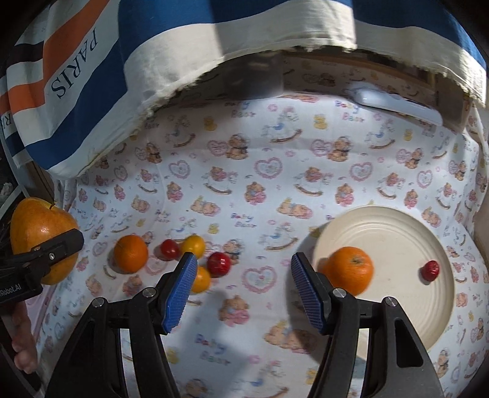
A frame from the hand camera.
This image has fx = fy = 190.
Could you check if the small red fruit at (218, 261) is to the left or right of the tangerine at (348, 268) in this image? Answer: left
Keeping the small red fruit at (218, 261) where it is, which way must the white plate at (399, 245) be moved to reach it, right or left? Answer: left
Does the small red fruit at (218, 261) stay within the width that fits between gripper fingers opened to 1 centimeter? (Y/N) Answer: N
